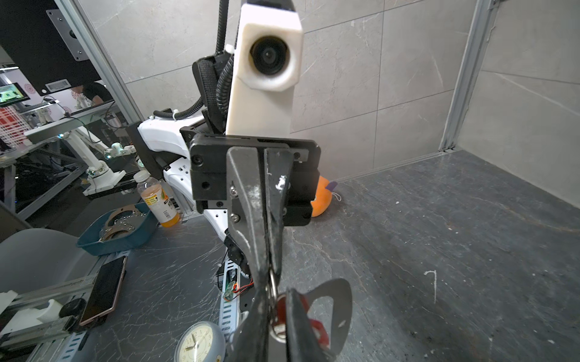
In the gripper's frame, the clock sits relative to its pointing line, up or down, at 13 inches down.
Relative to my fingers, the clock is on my left.
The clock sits 15 inches from the camera.
